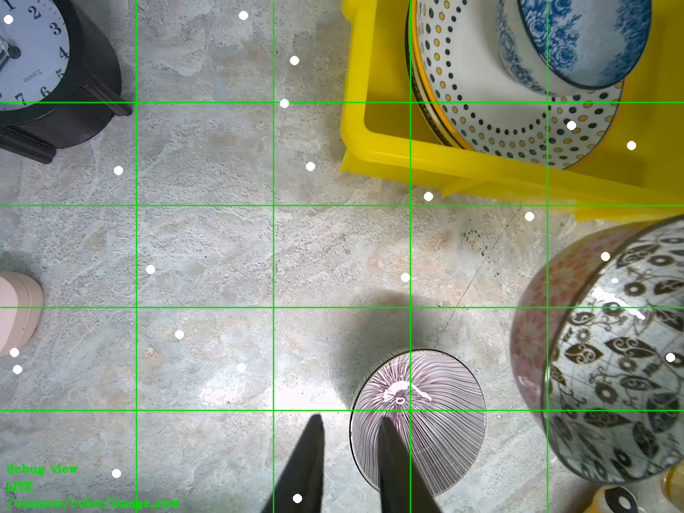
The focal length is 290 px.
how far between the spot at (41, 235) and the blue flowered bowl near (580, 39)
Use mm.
461 millimeters
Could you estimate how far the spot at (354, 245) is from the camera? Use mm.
269 millimeters
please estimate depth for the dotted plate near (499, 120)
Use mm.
249 millimeters
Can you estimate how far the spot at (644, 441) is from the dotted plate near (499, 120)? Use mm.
227 millimeters
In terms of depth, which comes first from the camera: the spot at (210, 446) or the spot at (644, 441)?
the spot at (644, 441)
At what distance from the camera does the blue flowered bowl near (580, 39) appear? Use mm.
241 millimeters
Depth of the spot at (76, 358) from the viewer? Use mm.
236 millimeters
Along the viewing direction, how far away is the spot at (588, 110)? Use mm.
255 millimeters
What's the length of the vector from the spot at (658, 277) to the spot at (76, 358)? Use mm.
395 millimeters
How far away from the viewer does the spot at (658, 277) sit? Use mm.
145 millimeters
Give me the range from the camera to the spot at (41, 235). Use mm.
232 millimeters
